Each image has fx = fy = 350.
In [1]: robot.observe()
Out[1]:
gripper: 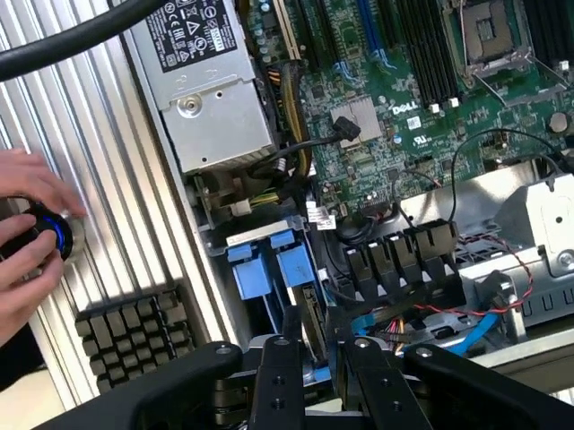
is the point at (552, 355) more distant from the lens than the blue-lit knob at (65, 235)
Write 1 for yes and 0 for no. 0
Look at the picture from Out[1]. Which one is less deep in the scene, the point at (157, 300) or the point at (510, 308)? the point at (510, 308)
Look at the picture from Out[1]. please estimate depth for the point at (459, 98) 0.356 meters
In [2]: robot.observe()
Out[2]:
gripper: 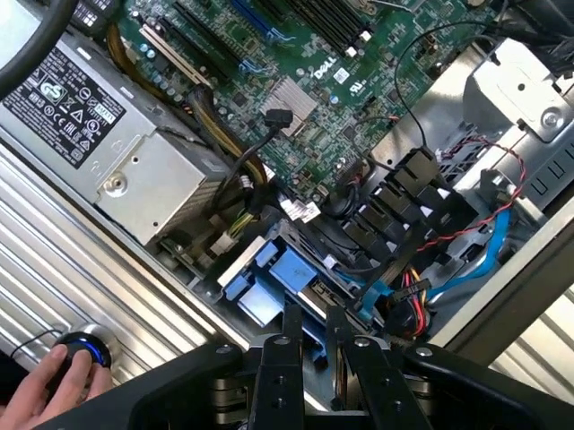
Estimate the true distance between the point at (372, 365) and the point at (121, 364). 0.423 meters
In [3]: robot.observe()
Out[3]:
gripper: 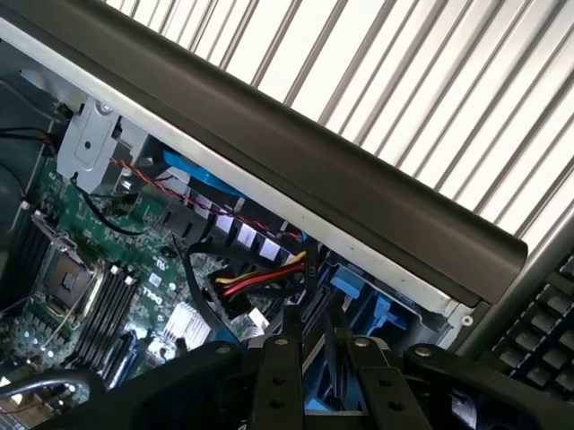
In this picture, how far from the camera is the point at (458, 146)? 0.311 meters
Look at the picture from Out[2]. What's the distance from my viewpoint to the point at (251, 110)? 0.367 meters
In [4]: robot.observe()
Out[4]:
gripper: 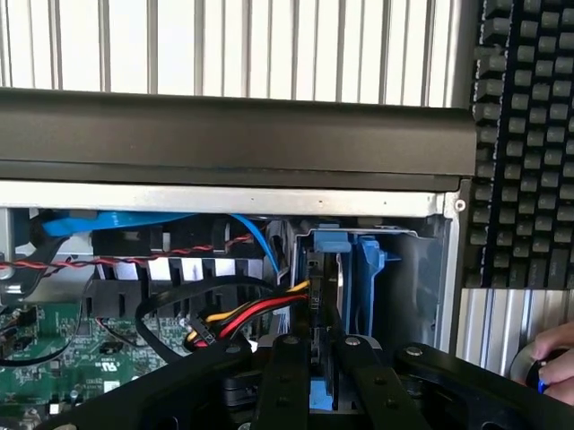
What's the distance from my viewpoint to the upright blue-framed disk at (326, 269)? 0.175 meters
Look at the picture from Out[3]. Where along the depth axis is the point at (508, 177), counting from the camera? 0.303 meters
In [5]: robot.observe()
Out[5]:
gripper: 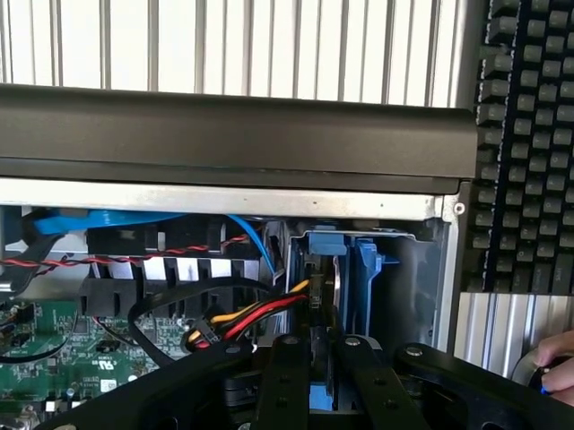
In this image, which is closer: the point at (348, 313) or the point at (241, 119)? the point at (241, 119)
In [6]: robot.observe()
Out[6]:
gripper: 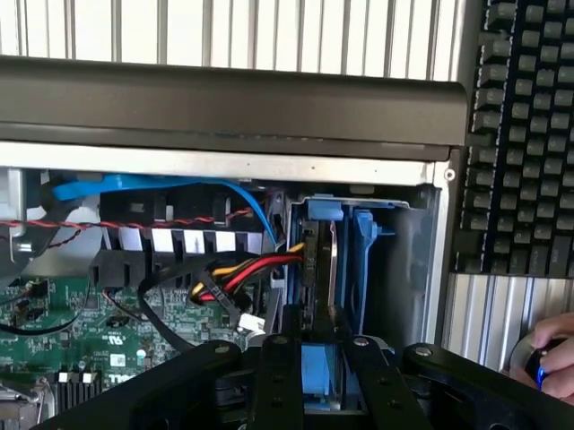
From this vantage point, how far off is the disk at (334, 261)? 0.183 meters
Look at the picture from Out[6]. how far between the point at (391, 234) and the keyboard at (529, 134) 0.191 meters
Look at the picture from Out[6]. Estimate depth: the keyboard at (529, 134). 0.300 meters
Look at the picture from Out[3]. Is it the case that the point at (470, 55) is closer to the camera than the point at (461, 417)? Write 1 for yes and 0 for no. 0
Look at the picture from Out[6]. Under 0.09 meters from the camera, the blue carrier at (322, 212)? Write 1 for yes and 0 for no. 0
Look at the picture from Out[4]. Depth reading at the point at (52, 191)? 0.142 meters
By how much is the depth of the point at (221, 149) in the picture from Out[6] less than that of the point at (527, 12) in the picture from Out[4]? 0.130 meters
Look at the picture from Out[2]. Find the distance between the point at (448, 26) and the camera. 0.345 meters
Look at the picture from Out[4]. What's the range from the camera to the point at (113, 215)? 0.152 meters
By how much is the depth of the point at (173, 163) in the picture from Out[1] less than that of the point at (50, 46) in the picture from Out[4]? 0.065 meters
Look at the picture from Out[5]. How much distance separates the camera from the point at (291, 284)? 0.177 meters
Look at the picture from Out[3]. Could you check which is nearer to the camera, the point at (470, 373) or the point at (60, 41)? the point at (470, 373)
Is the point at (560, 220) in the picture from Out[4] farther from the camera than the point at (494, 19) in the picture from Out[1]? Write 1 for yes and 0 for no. 0
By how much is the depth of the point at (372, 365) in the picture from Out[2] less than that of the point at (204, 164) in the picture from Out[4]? 0.048 meters
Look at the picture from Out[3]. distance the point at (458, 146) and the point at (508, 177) 0.050 meters
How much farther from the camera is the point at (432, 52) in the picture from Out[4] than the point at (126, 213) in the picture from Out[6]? 0.089 meters
